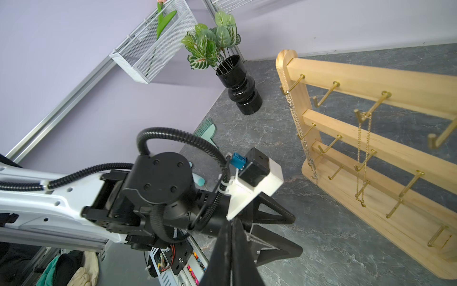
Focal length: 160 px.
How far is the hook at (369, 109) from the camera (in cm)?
13.2
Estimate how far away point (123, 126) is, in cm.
58.9
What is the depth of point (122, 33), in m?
0.53
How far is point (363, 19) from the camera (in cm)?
45.3
